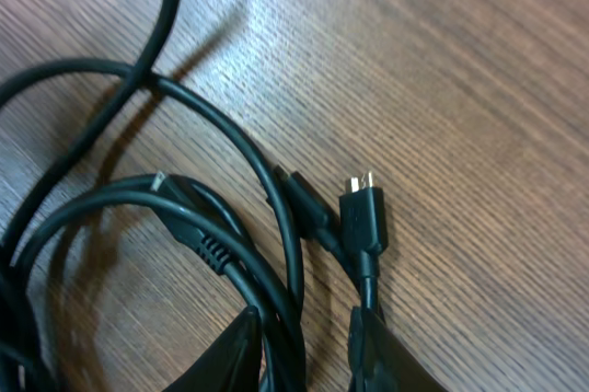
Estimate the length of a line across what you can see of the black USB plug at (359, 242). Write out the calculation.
True size: about 1.4 cm
Endpoints: (343, 244), (387, 240)
Size in pixels = sqrt((387 - 343)^2 + (244 - 240)^2) = 44 px
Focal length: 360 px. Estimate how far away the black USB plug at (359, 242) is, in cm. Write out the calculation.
Distance = focal length * true size / size in pixels = 360 * 1.4 / 44 = 11.5 cm
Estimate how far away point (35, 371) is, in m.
0.13
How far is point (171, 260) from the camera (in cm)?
13.5
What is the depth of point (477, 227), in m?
0.12
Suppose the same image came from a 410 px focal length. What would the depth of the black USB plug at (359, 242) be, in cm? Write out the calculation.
Distance = focal length * true size / size in pixels = 410 * 1.4 / 44 = 13.0 cm
